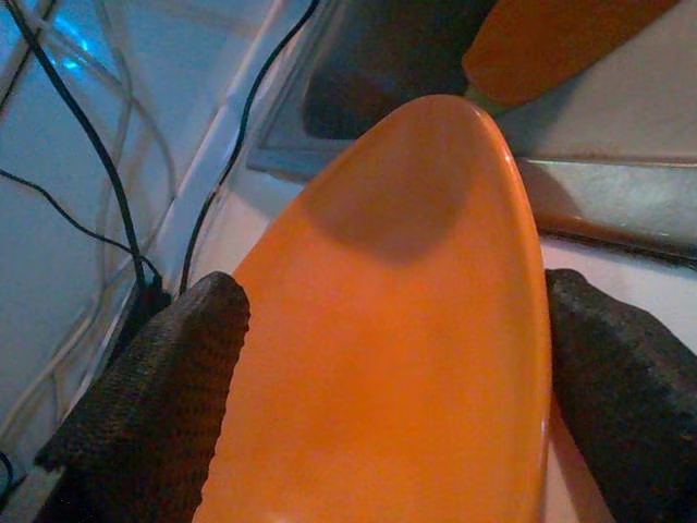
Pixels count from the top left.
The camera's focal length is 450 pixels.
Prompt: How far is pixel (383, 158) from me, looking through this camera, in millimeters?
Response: 177 millimeters

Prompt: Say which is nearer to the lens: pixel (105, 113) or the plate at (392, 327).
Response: The plate at (392, 327)

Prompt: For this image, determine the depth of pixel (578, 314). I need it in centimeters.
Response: 7.6 centimeters

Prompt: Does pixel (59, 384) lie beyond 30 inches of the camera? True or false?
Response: False

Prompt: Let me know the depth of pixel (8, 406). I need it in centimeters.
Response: 44.7 centimeters

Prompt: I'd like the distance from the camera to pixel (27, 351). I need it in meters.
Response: 0.438 meters

